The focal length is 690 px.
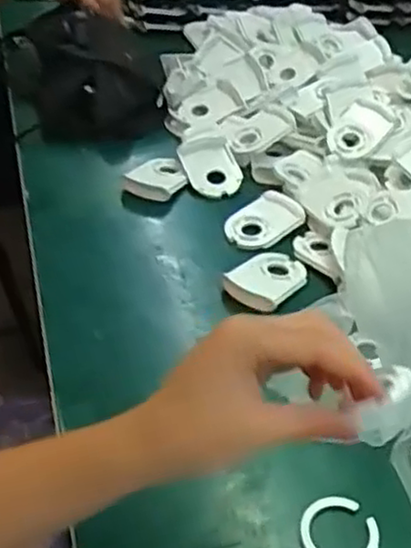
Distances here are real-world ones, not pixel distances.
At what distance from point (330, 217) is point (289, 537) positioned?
1.176 feet

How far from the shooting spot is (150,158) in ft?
2.699

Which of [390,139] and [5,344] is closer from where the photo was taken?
[390,139]

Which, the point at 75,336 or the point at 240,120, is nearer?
the point at 75,336

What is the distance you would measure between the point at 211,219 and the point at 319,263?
0.132 metres

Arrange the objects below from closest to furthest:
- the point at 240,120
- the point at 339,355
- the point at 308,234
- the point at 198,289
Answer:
the point at 339,355
the point at 198,289
the point at 308,234
the point at 240,120

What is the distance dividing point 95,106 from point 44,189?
0.171m

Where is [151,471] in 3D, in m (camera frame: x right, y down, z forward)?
(-0.027, 0.102, 0.365)

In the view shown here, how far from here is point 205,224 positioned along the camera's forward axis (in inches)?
28.87

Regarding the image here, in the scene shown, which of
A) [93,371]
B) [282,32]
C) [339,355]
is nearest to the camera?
[339,355]

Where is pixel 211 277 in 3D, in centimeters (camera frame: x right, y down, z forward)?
(0.7, 0.3, 65.7)

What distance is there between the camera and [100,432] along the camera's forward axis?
0.371 meters

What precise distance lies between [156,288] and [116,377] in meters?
0.120

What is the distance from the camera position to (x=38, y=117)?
2.901 feet

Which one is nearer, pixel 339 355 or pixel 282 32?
pixel 339 355

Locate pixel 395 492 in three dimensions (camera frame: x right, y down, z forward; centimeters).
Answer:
(13.2, 15.2, 46.7)

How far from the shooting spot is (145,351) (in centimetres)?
57.5

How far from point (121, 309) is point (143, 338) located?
1.50 inches

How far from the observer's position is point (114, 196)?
0.770m

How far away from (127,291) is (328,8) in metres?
0.835

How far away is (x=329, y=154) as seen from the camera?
2.574 feet

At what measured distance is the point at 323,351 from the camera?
0.344 m

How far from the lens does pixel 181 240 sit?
713 mm
